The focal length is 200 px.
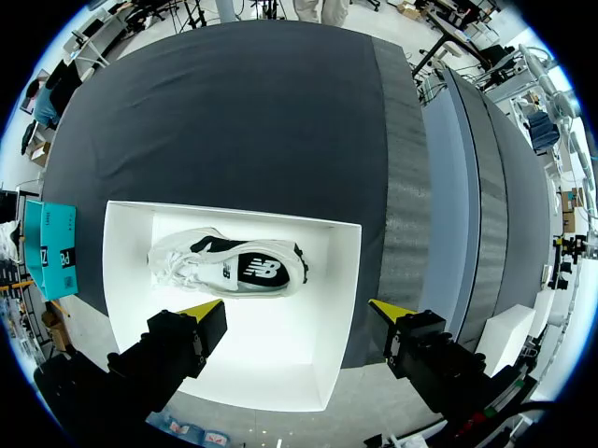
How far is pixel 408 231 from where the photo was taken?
0.378m

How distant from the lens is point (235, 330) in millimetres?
343

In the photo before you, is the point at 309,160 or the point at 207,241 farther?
the point at 309,160

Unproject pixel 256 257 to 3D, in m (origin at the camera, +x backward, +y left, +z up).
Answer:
(-0.311, 0.066, -0.046)

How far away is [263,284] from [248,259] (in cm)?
4.7

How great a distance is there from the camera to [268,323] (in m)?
0.348

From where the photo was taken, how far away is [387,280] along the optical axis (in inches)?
14.71

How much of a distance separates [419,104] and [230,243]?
0.581 m

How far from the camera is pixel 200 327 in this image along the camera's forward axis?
0.071m

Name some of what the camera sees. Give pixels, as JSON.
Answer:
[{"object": "teal shoebox", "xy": [51, 248]}]

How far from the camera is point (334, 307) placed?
282 millimetres

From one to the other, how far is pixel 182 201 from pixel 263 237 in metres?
0.182

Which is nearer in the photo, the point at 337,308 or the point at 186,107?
the point at 337,308

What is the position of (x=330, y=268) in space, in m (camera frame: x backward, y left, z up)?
(-0.335, -0.057, -0.069)

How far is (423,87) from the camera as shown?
113.9 centimetres

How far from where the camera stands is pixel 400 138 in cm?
37.9

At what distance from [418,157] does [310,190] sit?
0.922ft

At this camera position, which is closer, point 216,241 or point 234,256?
point 234,256
